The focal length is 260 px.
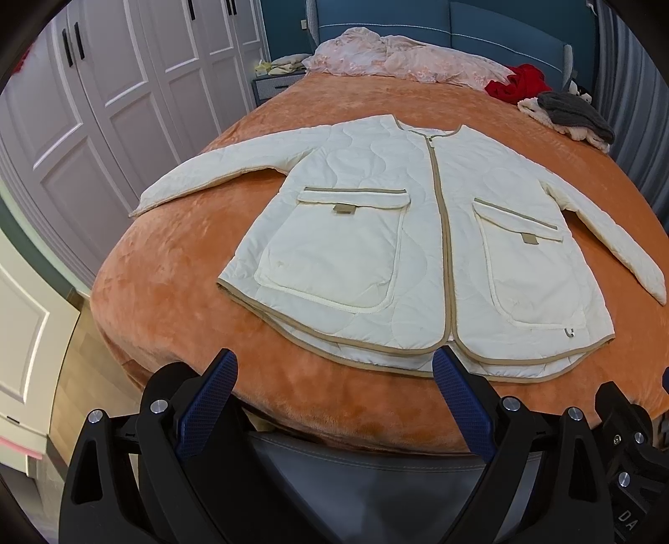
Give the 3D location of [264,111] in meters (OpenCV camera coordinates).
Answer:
(-0.247, -0.582, 0.724)

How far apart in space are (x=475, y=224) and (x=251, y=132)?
0.602 metres

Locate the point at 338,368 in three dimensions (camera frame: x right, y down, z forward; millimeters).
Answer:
(3, 86, 243)

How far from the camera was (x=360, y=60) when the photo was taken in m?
0.992

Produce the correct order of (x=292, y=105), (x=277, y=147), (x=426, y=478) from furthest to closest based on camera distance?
(x=292, y=105) > (x=277, y=147) > (x=426, y=478)

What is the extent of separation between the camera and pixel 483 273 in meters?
0.273

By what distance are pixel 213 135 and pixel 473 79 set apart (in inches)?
60.49

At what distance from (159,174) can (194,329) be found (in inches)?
45.18

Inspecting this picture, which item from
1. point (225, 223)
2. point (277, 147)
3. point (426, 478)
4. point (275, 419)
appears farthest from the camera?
point (277, 147)

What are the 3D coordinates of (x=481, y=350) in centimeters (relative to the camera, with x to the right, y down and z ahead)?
(14.4, 6.9, 22.0)

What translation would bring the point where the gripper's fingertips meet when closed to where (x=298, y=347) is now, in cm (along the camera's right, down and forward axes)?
(-3.8, 3.3, 12.7)

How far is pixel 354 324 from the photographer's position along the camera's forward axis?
25.1cm

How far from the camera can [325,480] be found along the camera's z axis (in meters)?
0.203

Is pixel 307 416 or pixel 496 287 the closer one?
pixel 307 416

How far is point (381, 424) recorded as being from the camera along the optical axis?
0.704ft

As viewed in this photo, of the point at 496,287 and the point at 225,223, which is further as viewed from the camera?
the point at 225,223

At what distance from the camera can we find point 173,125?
3.124 ft

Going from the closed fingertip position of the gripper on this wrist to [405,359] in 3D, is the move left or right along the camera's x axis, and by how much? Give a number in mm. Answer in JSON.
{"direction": "right", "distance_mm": 67}

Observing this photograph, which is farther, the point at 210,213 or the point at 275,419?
the point at 210,213

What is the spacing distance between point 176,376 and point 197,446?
223mm

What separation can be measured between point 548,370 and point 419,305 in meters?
0.174

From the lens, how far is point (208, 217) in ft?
1.269

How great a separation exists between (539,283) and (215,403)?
0.347 m

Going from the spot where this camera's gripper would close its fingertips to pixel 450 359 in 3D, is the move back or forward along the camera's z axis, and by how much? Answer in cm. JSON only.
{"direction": "back", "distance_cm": 3.1}

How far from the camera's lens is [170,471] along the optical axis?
1.64 inches

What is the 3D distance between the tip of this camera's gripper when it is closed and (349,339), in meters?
0.116

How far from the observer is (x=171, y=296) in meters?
0.296
